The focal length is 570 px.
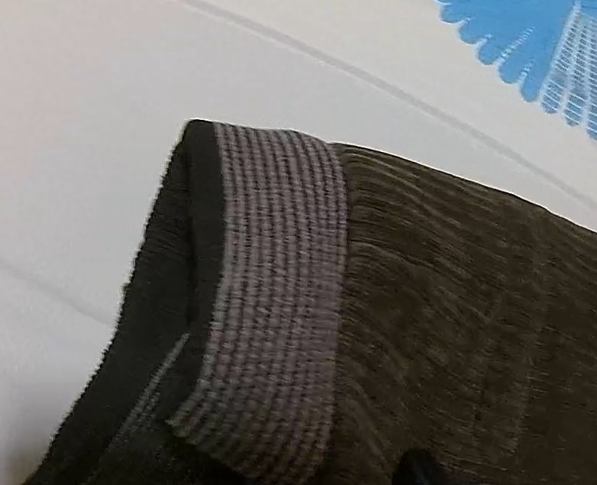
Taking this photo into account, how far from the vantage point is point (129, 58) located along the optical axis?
23.3 cm

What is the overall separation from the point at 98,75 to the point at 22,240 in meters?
0.078

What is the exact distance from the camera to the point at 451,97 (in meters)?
0.263

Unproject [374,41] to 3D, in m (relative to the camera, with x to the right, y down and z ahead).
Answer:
(0.035, -0.099, 0.263)

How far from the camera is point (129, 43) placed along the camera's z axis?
0.236 metres

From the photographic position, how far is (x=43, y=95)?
219 millimetres

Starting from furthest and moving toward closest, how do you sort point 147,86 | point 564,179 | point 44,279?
point 564,179 > point 147,86 > point 44,279

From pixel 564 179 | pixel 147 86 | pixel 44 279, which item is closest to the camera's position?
pixel 44 279

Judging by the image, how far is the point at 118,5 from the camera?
24.1 centimetres

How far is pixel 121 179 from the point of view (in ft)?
0.705

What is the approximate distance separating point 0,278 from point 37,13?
0.417 feet

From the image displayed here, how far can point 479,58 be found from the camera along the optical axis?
27.6cm

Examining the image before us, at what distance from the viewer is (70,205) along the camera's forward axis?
0.679 ft

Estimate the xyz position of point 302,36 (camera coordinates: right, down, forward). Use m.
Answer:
(0.001, -0.097, 0.255)

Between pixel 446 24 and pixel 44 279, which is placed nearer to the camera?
pixel 44 279

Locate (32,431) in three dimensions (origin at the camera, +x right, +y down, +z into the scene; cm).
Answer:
(-9.5, 6.3, 17.7)

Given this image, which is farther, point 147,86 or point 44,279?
point 147,86

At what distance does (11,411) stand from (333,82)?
0.621 ft

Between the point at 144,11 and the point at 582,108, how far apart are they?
0.233 meters

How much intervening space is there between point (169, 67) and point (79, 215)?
7.6 cm

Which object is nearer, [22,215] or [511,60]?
[22,215]

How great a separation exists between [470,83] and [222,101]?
0.123m

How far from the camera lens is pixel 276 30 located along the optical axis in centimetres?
25.3
